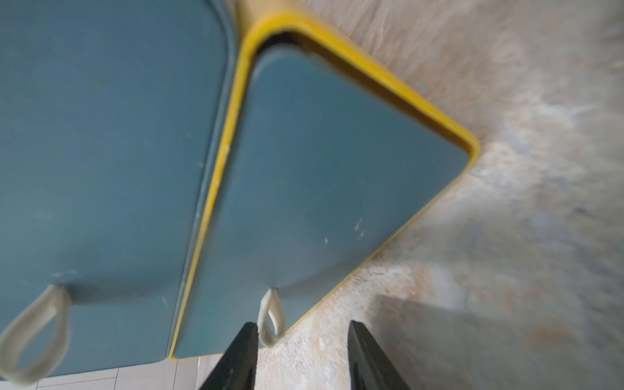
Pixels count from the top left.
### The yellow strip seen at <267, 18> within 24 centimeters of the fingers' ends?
Yes.

